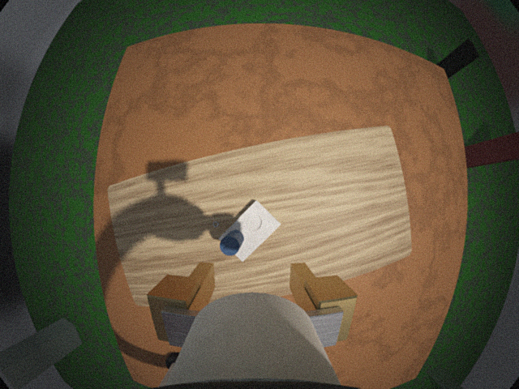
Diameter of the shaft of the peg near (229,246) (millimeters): 28
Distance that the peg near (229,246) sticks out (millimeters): 56
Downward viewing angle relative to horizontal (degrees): 88
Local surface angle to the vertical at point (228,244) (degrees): 90
